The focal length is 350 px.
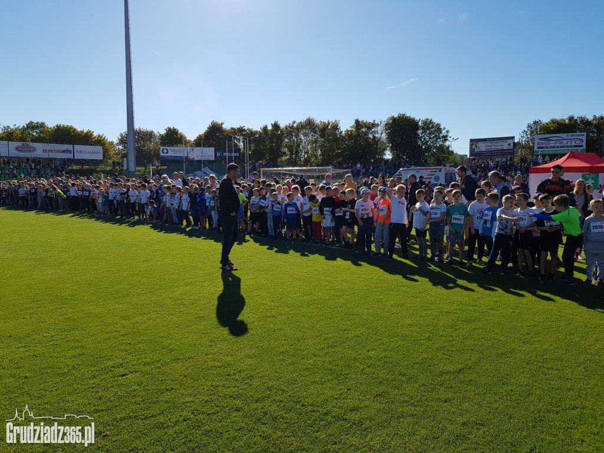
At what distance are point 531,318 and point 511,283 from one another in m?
1.88

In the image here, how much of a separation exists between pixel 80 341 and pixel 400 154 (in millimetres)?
58328

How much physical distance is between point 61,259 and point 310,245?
6591 millimetres

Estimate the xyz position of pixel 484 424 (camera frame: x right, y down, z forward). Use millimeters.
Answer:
(1578, 1715, 3047)

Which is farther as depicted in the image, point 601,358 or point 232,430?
point 601,358

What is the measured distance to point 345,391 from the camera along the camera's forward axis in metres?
3.45

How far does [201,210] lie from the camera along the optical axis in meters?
14.1

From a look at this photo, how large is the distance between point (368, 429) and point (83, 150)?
63.6m

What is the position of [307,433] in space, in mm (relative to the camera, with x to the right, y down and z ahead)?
(42, 1711, 2918)

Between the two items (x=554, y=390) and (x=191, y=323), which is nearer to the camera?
(x=554, y=390)

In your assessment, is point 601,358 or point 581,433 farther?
point 601,358

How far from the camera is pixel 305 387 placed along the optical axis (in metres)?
3.49

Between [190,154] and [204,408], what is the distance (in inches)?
2169

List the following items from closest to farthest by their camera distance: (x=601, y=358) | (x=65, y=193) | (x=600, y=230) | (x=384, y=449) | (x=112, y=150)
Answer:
(x=384, y=449), (x=601, y=358), (x=600, y=230), (x=65, y=193), (x=112, y=150)

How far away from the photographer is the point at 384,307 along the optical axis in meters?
5.59

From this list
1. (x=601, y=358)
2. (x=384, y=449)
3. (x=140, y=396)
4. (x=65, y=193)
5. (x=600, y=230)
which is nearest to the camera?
(x=384, y=449)

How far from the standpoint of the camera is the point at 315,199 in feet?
36.9

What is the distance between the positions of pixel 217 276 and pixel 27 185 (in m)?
24.2

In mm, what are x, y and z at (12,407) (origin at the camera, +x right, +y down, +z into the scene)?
(-2610, 1628, 3174)

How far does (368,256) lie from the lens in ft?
30.6

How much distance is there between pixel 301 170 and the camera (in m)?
37.2

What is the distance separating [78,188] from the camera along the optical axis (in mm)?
20703

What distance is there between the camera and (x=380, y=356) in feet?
13.5
